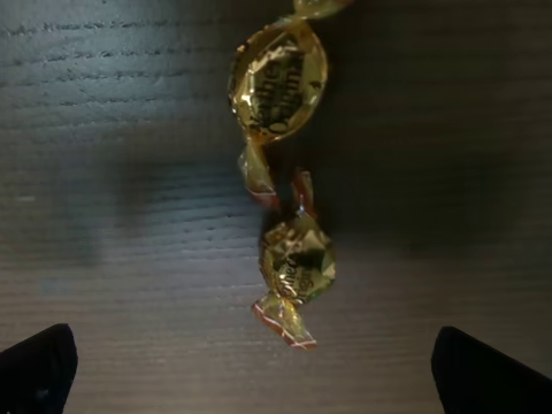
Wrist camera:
Camera distance of the spot at <406, 294>? Answer in inches. Answer: Around 5.3 in
I need to know: is the spot at <439, 175> over 2 in from the camera? Answer yes or no. Answer: Yes
Would you say the spot at <277, 45> lies more than 6 in from where the camera is? Answer yes or no. Answer: No
Depth-wise, which is further back, the spot at <7, 343> or the spot at <160, 63>? Answer: The spot at <7, 343>
Tell me the distance between the spot at <160, 63> and the spot at <277, 45>. Answer in inches. Answer: Around 1.2 in
Please report the distance between the lens and the spot at <105, 212>. Answer in inches. Answer: Around 4.3 in
